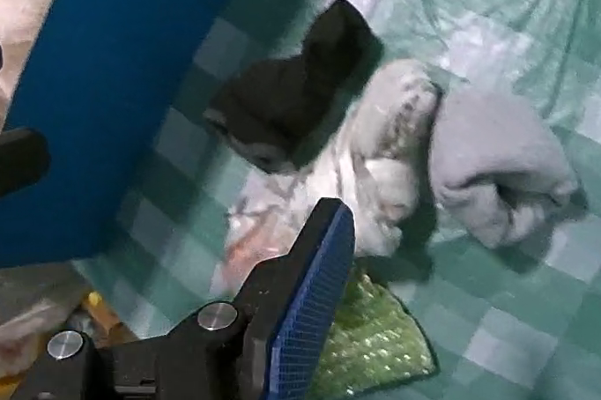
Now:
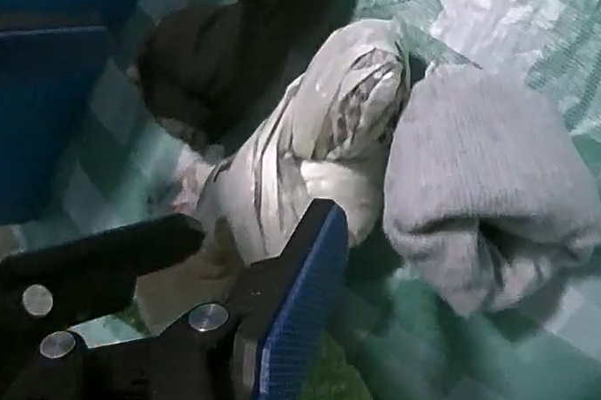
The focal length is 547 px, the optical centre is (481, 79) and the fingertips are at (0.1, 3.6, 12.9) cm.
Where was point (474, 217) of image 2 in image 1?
[493, 174]
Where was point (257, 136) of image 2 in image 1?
[331, 147]
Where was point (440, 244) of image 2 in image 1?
[473, 194]
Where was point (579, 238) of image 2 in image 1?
[559, 187]
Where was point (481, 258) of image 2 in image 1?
[499, 203]
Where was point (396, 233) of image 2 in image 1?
[446, 190]
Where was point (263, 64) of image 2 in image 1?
[320, 101]
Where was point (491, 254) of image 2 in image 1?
[503, 203]
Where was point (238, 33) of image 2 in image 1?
[304, 78]
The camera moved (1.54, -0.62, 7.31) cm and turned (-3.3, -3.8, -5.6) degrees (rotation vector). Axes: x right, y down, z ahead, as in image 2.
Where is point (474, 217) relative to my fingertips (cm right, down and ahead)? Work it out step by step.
In image 1: (493, 174)
Lens distortion: small
With the camera's turn undone = (493, 174) rotated by (3.3, 3.8, 5.6) degrees = (521, 145)
Parallax in y = 145 - 217 = -72 px
Pixels from centre = 145 - 79 = 66 px
Depth = (focal length * move down - pixels from centre * move ahead) / parallax = (547 * (-0.62) - 66 * 7.31) / (-72) = (-339.14 - 482.46) / (-72) = -821.6 / (-72) = 11.4 cm
Right of the camera = (x - centre x) * depth / focal length = (474 - 481) * 11.4 / 547 = -0.1 cm
Down from the camera = (y - centre y) * depth / focal length = (217 - 79) * 11.4 / 547 = 2.9 cm
From the fingertips = (right, down, depth) - fingertips = (-0.1, 2.9, 11.4) - (0.1, 3.6, 12.9) = (-0.2, -0.7, -1.5) cm
Between the fingers? maybe
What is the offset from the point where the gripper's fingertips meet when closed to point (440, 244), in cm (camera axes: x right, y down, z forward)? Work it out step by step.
In image 1: (473, 194)
Lens distortion: small
With the camera's turn undone = (473, 194) rotated by (3.3, 3.8, 5.6) degrees = (500, 162)
Parallax in y = 162 - 244 = -82 px
Pixels from centre = 162 - 79 = 83 px
Depth = (focal length * move down - pixels from centre * move ahead) / parallax = (547 * (-0.62) - 83 * 7.31) / (-82) = (-339.14 - 606.73) / (-82) = -945.87 / (-82) = 11.5 cm
Right of the camera = (x - centre x) * depth / focal length = (440 - 481) * 11.5 / 547 = -0.9 cm
Down from the camera = (y - centre y) * depth / focal length = (244 - 79) * 11.5 / 547 = 3.5 cm
From the fingertips = (right, down, depth) - fingertips = (-0.9, 3.5, 11.5) - (0.1, 3.6, 12.9) = (-1.0, -0.1, -1.4) cm
Between the fingers? yes
